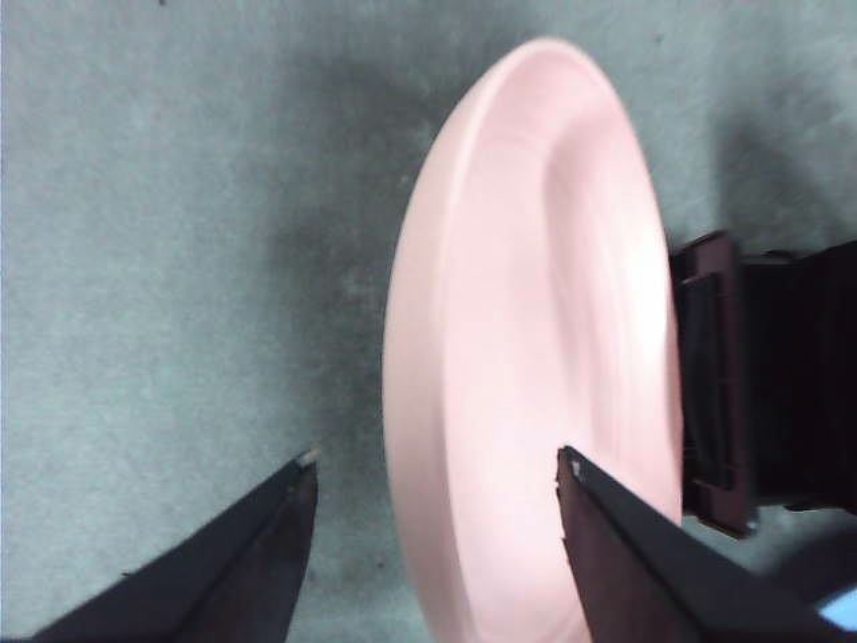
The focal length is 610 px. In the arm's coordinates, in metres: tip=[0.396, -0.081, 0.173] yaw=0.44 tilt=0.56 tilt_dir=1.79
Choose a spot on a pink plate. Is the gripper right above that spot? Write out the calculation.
Pink plate: at (530, 334)
Spot straight below the gripper: (443, 468)
Gap right in the picture ≈ 0.047 m
Gap up in the picture ≈ 0.045 m
Picture right, in the arm's axes = (cos(yaw), sin(yaw)) = (cos(0.44), sin(0.44)) = (0.905, 0.426)
Picture up, in the arm's axes = (-sin(yaw), cos(yaw)) = (-0.426, 0.905)
Move = gap right × picture right + gap up × picture up = 0.047 × (0.905, 0.426) + 0.045 × (-0.426, 0.905) = (0.023, 0.061) m
Target = tip + move = (0.396, -0.081) + (0.023, 0.061) = (0.419, -0.020) m
Length of the move = √(0.023² + 0.061²) = 0.065 m
Lined up (within 0.02 m)? 0.065 ≥ 0.02, so no
